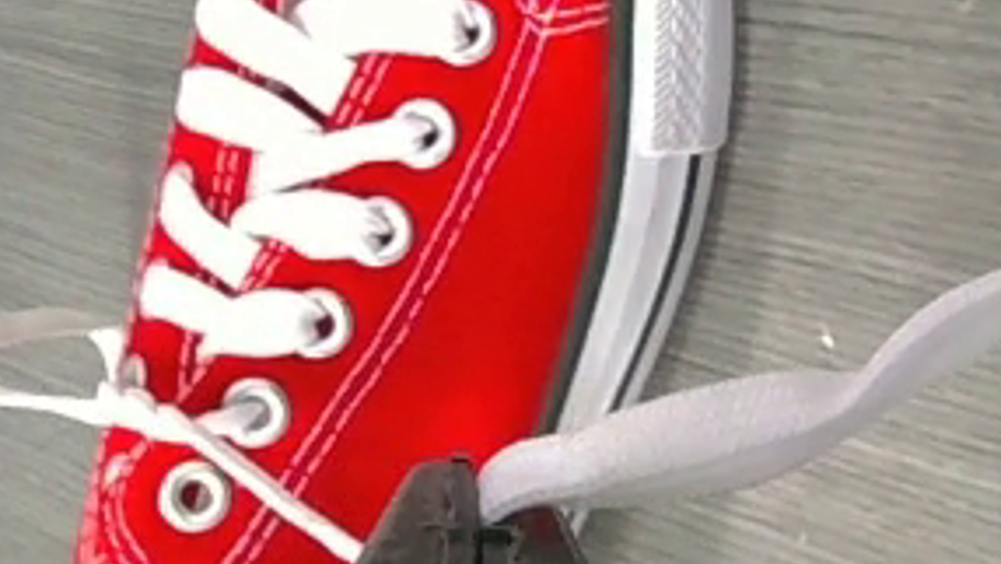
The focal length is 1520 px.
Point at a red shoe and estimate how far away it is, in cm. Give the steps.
Position in the image: (456, 68)
Edges: (177, 134), (690, 245)
Span in pixels = sqrt((690 - 177)**2 + (245 - 134)**2) = 525 px
Real span ~ 8.4 cm
Depth = focal length * real span / span in pixels = 1520 * 8.4 / 525 = 24.3 cm
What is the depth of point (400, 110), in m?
0.23
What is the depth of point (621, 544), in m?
0.28
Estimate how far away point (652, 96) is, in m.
0.23
